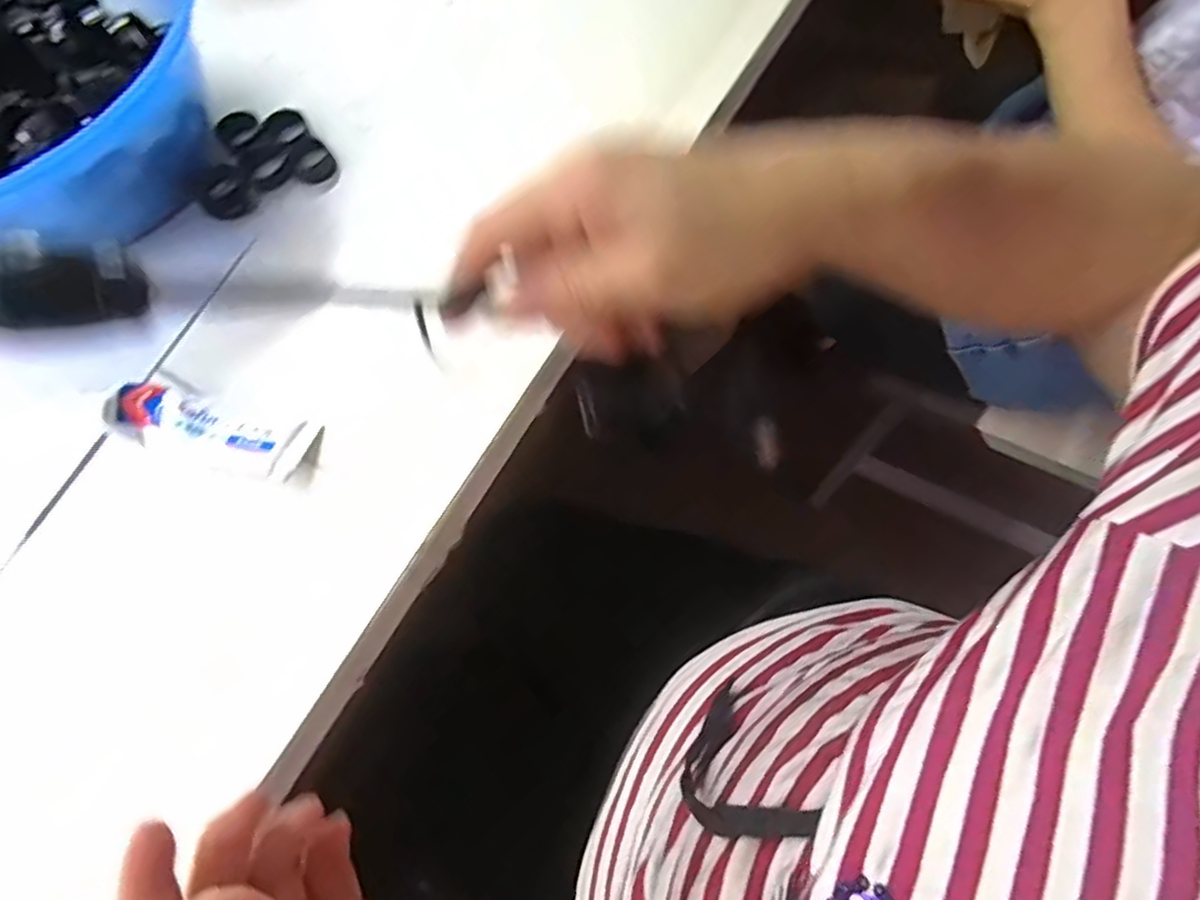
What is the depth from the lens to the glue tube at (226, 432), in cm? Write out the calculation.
Edges: (108, 396), (317, 462)
True span across the view ≈ 11.4 cm
Span in pixels = √((317 − 108)² + (462 − 396)²) = 219 px
Focal length ≈ 640 px
Distance from the camera = focal length × true span / span in pixels = 640 × 11.4 / 219 = 33.3 cm
